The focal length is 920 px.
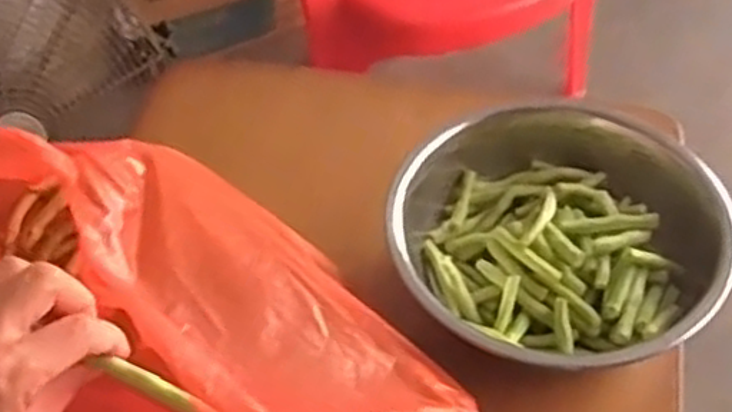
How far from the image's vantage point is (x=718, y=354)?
1.25 metres

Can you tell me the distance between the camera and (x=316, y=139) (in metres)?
0.86

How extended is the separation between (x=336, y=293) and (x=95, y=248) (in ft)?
0.53

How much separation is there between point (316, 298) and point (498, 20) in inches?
31.65

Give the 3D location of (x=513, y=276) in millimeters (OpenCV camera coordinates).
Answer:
(106, 52, 657)

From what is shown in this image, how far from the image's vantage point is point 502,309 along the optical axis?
0.65m

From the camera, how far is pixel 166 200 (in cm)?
61.6

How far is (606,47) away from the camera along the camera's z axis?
1.65 m

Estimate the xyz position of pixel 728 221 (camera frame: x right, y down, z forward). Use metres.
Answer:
(0.249, 0.011, 0.633)

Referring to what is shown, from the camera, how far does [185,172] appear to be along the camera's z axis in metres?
0.66

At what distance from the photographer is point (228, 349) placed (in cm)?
54.7

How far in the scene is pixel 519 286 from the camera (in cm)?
66.8

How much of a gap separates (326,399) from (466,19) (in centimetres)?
84.8

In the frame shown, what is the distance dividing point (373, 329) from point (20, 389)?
0.24m

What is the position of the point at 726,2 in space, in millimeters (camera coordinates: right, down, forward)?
(691, -386, 1800)

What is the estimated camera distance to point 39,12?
1.26 metres

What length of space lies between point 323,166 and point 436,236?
0.568 feet

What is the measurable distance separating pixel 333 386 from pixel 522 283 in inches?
7.32
